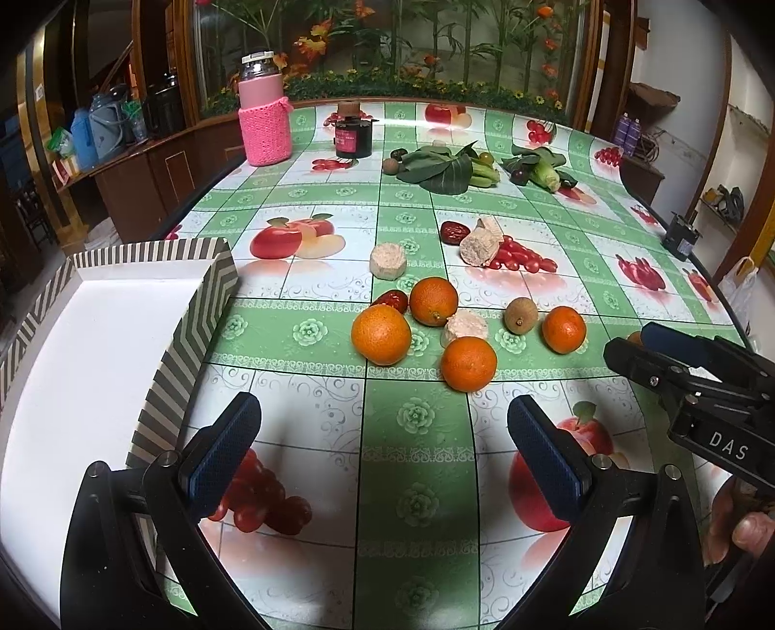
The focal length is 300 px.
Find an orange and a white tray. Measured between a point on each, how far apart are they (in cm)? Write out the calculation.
Orange: at (469, 362), depth ≈ 15.0 cm
White tray: at (127, 331), depth ≈ 16.8 cm
Gap in the image plane ≈ 24.4 cm
Depth gap = 16.8 - 15.0 = 1.8 cm
Total distance = sqrt(gap in the image plane^2 + depth gap^2) = sqrt(24.4^2 + 1.8^2) = 24.5 cm
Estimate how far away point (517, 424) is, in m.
0.10
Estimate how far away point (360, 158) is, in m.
0.41
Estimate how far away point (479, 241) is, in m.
0.22
